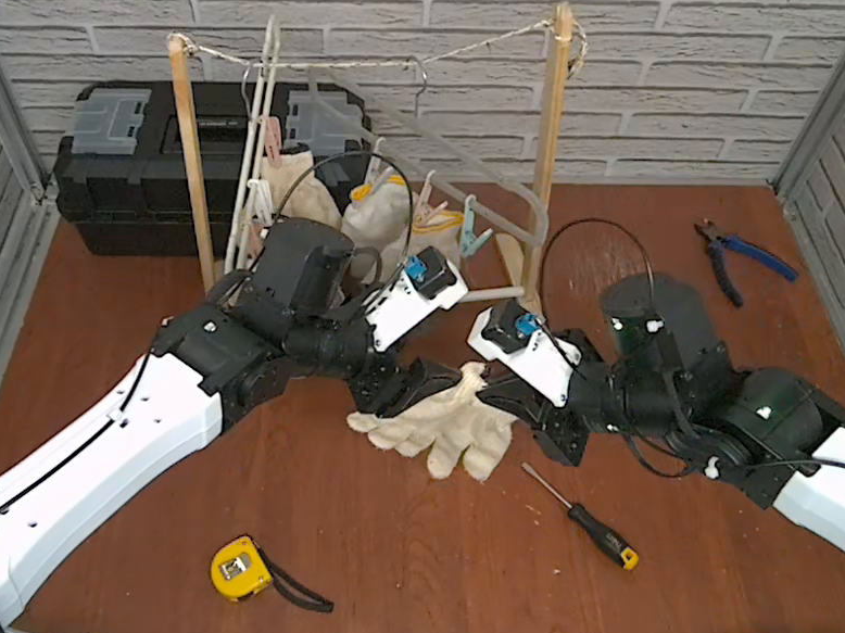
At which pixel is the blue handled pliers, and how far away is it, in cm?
(719, 243), 114.7 cm
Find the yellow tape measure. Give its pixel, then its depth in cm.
(240, 567), 83.2 cm
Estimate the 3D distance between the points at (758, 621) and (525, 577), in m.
0.25
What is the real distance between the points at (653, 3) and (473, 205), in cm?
44.0
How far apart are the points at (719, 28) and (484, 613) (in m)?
0.81
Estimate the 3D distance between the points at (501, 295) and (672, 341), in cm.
56.0
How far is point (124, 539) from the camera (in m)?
0.88
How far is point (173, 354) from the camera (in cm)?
54.1
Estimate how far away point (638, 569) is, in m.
0.86
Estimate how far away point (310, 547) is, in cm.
87.7
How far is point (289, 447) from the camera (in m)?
0.95
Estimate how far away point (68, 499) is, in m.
0.46
